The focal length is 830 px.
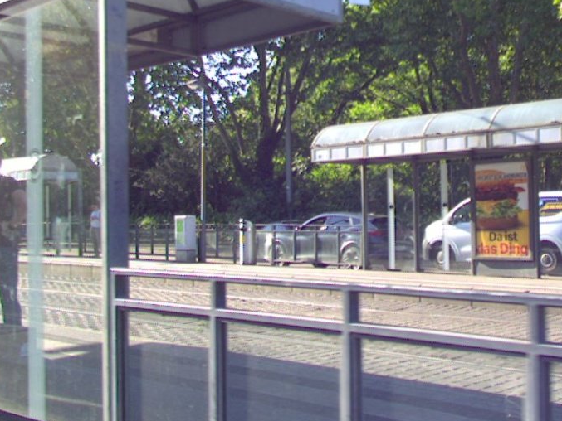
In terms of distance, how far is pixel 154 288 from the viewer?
18460mm

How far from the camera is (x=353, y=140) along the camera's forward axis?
16.0 meters

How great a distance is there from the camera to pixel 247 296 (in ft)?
52.8

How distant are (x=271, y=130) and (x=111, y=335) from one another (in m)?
30.9

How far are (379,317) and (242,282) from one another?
4.74 meters

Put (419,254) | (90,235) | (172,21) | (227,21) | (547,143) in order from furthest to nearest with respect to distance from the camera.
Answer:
(419,254), (547,143), (172,21), (227,21), (90,235)

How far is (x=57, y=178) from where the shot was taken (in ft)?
84.4

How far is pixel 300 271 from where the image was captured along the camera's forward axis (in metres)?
19.0

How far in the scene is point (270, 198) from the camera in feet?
127

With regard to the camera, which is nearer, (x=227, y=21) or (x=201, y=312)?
(x=227, y=21)

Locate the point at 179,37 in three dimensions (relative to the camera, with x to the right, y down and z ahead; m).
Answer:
(-0.73, -1.23, 6.11)

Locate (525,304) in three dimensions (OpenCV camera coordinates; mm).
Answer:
(3581, 1337, 11869)

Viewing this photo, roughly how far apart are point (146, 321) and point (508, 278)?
265 inches

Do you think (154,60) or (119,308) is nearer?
(154,60)

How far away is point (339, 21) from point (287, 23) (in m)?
0.46

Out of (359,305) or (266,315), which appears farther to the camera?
(359,305)

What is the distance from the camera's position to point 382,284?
47.3 feet

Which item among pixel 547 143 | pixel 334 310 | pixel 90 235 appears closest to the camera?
pixel 90 235

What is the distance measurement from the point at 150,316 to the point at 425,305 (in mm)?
4369

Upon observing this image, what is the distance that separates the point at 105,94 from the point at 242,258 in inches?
627

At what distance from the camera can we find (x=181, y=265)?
70.8 ft

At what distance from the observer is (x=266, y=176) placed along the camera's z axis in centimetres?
3983

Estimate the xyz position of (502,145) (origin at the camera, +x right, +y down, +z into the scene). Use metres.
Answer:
(3.67, -1.04, 13.42)
